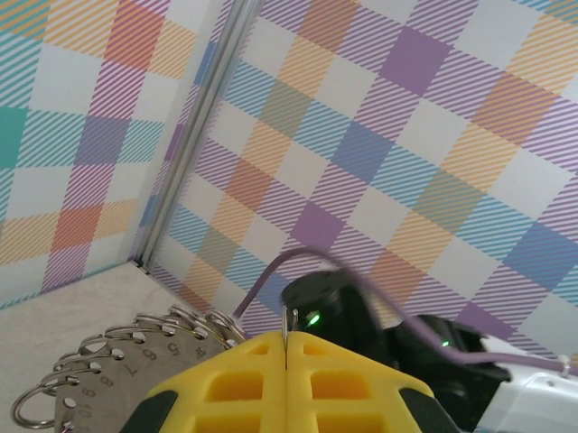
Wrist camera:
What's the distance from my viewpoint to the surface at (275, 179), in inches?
29.1
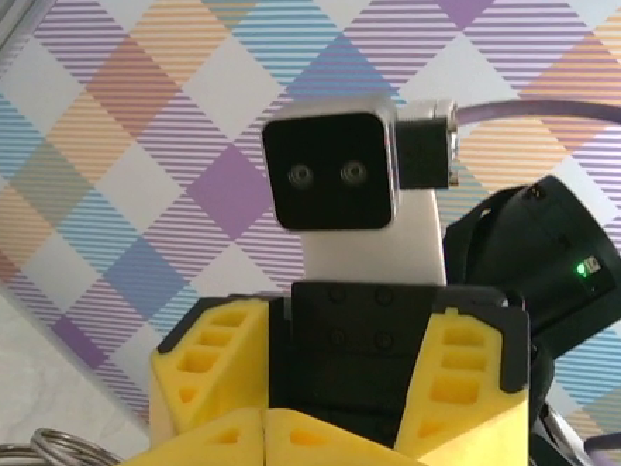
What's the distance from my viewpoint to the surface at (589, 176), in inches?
24.4
